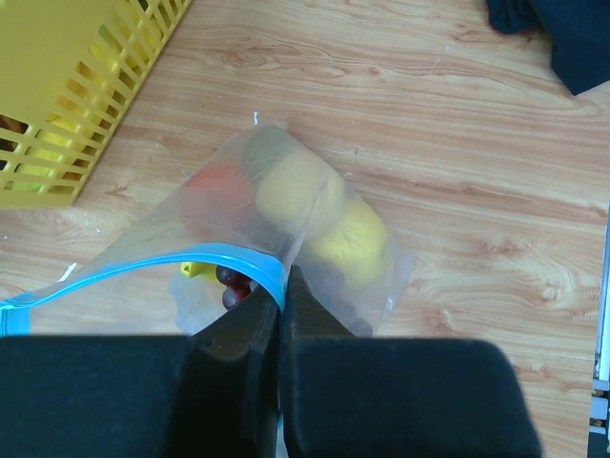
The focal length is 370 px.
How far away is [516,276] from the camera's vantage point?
1.241ft

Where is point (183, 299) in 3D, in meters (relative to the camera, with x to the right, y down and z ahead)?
(-0.122, 0.074, 0.380)

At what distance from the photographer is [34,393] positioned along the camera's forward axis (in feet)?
0.10

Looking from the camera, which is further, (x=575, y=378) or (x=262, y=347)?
(x=575, y=378)

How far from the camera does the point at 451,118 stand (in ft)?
1.28

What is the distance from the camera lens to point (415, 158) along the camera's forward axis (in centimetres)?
38.6

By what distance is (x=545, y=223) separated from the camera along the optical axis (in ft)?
1.25

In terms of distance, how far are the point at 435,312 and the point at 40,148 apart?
38.0 centimetres

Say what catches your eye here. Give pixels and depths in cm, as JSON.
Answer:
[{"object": "lemon", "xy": [353, 234], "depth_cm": 36.0}]

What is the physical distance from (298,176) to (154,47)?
194mm

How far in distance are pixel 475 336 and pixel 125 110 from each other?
16.65 inches

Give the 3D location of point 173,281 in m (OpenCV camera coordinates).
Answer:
(-0.131, 0.056, 0.380)

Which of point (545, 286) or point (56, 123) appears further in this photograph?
point (545, 286)

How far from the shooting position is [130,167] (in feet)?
1.26

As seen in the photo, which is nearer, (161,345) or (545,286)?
(161,345)

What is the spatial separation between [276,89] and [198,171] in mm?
119

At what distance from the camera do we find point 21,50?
0.23 metres

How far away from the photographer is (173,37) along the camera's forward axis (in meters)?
0.39
